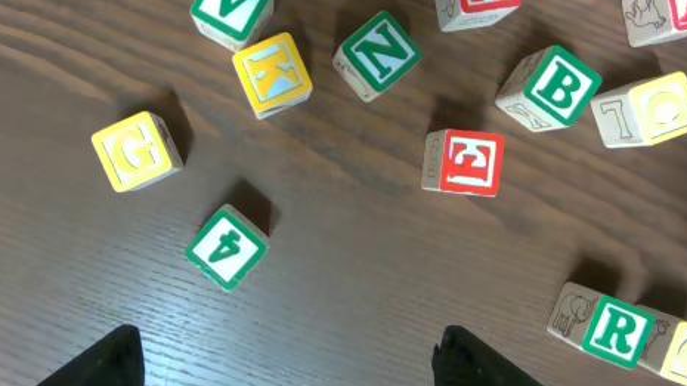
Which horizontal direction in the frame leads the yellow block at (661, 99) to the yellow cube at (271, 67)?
left

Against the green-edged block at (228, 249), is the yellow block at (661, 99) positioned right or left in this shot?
right

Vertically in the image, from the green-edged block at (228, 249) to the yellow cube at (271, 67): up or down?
up

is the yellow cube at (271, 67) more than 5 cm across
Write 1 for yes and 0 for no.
0

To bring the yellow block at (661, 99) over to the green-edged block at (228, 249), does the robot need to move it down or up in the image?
down

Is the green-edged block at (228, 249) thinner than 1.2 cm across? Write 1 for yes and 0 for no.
0

